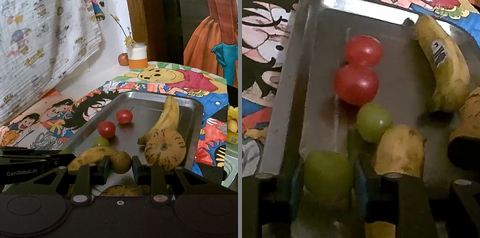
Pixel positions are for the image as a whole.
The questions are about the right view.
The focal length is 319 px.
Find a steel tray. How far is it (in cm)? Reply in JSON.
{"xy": [321, 28], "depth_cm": 30.3}
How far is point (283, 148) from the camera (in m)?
0.177
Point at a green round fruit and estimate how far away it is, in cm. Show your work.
Location: (328, 174)
Edges: (326, 204), (329, 151)
Apparent span = sqrt((329 - 326)^2 + (204 - 151)^2) = 53 px
Physical span ≈ 2.6 cm
Distance = focal length * physical span / apparent span = 319 * 2.6 / 53 = 15.6 cm
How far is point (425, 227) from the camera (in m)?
0.072
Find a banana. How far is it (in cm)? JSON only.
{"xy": [445, 62], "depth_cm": 26.7}
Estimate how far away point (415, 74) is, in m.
0.291
